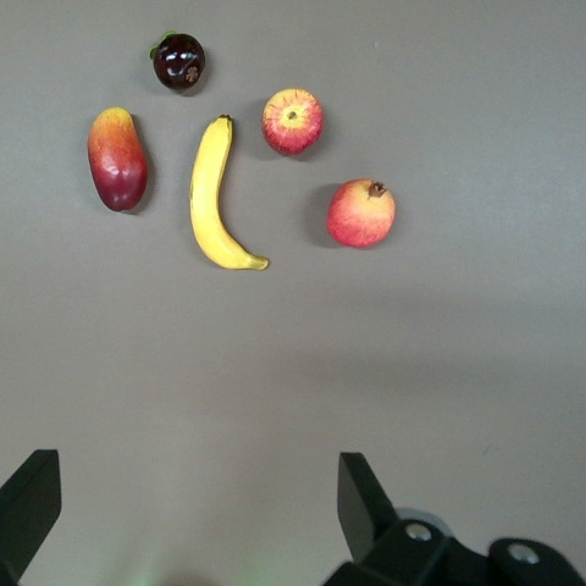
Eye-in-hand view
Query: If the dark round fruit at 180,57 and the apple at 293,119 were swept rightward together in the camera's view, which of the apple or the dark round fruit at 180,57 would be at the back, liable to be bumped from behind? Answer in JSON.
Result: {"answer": "the dark round fruit"}
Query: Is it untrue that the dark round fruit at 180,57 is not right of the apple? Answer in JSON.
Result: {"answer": "no"}
